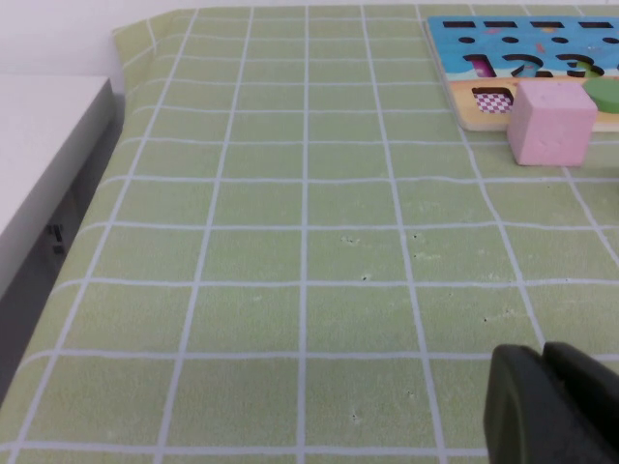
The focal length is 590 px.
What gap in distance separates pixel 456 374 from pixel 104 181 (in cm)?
21.8

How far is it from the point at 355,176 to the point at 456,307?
0.359ft

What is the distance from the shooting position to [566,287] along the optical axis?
0.880 ft

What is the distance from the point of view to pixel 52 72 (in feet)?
1.955

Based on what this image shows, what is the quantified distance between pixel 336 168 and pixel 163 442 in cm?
18.7

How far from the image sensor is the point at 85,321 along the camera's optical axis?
25.2 cm

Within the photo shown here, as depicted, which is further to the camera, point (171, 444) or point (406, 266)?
point (406, 266)

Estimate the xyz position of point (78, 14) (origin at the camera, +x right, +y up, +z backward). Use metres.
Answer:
(-0.221, 0.212, -0.562)

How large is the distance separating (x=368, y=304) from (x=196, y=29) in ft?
1.141

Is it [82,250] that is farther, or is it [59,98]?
[59,98]

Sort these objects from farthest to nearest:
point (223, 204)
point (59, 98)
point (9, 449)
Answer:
point (59, 98) > point (223, 204) > point (9, 449)

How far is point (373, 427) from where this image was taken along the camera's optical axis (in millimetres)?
214

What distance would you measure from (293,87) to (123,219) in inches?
6.94

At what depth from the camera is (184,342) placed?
24.3 cm

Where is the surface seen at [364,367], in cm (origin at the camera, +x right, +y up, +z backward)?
(2.1, -5.2, -23.4)

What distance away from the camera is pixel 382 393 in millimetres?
225

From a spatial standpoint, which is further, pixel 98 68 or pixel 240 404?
pixel 98 68

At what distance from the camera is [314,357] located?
23.8 centimetres

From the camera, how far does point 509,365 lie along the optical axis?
0.104 metres

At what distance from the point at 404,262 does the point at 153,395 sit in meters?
0.128

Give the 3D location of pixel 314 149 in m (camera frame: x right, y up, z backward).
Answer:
(0.002, 0.054, -0.359)

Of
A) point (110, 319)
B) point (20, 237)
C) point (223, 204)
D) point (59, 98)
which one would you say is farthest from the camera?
point (59, 98)

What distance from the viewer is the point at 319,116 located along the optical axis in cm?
39.1
